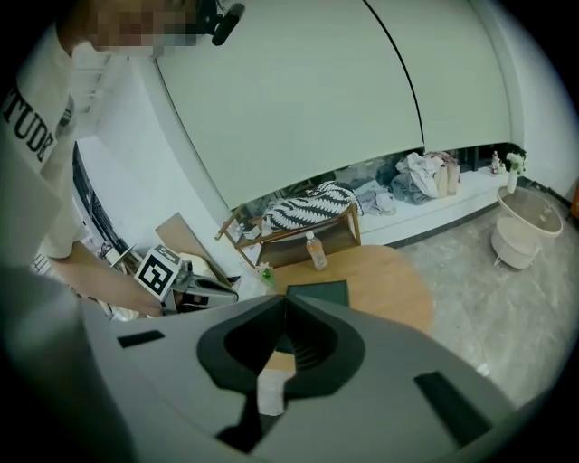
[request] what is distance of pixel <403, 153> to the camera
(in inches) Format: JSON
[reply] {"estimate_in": 35}
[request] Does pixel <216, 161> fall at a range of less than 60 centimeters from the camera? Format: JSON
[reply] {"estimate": false}
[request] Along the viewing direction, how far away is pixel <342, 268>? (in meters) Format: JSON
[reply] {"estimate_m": 0.61}
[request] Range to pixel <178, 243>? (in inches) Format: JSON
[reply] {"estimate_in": 51}
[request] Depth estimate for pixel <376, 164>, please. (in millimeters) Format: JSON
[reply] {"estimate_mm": 1221}
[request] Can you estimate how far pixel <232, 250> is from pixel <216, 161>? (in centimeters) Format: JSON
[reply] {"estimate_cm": 81}
